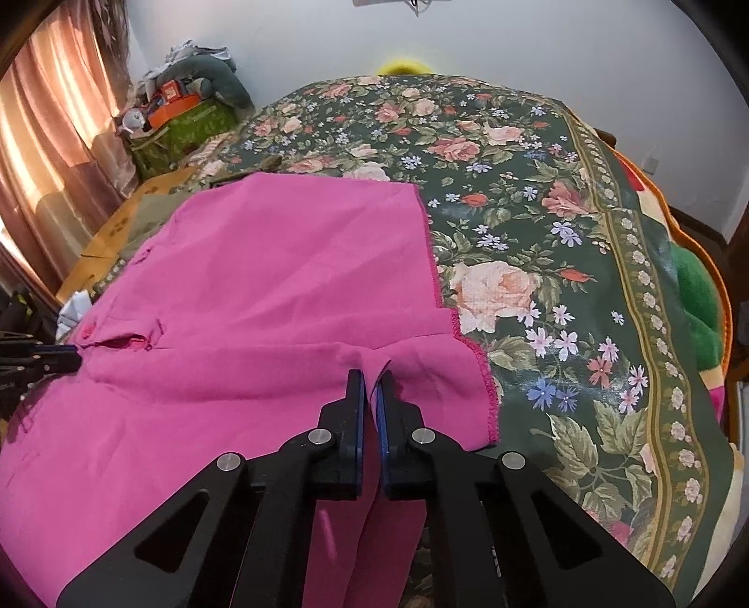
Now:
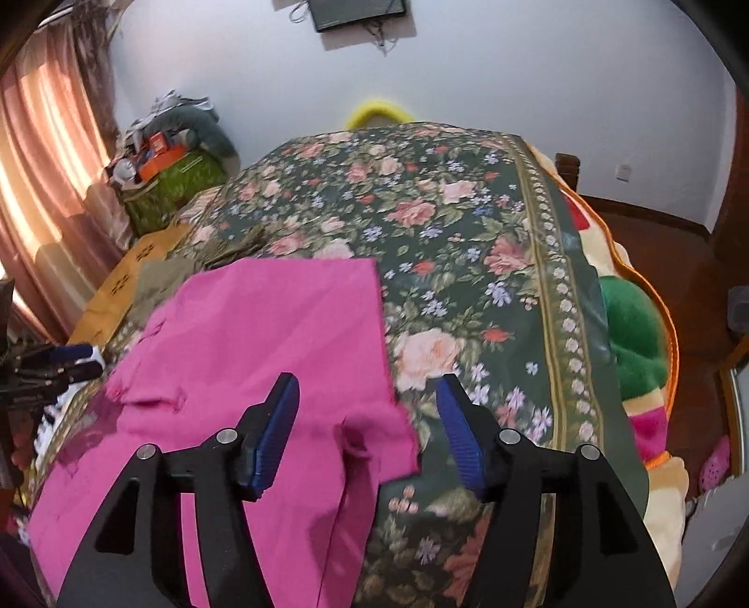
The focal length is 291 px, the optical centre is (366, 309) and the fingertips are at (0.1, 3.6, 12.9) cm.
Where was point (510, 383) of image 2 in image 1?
[600, 333]
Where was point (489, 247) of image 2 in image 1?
[547, 189]
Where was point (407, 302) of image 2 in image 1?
[457, 233]
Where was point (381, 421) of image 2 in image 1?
[445, 363]
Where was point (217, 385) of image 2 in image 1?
[209, 315]
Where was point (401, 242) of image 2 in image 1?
[445, 174]
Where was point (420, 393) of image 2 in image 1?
[490, 335]
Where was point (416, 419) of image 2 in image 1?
[489, 368]
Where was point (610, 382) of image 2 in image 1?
[688, 348]
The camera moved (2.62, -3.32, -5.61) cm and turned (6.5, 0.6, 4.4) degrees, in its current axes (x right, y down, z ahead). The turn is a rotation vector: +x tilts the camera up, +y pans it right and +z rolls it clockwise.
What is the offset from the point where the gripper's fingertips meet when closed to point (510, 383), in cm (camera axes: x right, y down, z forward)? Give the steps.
Match in image 1: (600, 333)
Lens distortion: too large to triangulate
Depth ≈ 17.1 cm
Right of the camera ≈ 9.6 cm
Down from the camera ≈ 4.9 cm
Offset = (right, down, depth) - fingertips = (9.6, 4.9, 17.1) - (0.1, 3.6, 12.9) = (9.5, 1.3, 4.2) cm
Between the fingers? no
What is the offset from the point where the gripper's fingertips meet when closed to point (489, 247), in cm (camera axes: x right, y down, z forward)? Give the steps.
Match in image 1: (547, 189)
Lens distortion: too large to triangulate
Depth ≈ 27.9 cm
Right of the camera ≈ 12.9 cm
Down from the camera ≈ -6.5 cm
Offset = (right, down, depth) - fingertips = (12.9, -6.5, 27.9) - (0.1, 3.6, 12.9) = (12.8, -10.1, 15.0) cm
Between the fingers? no
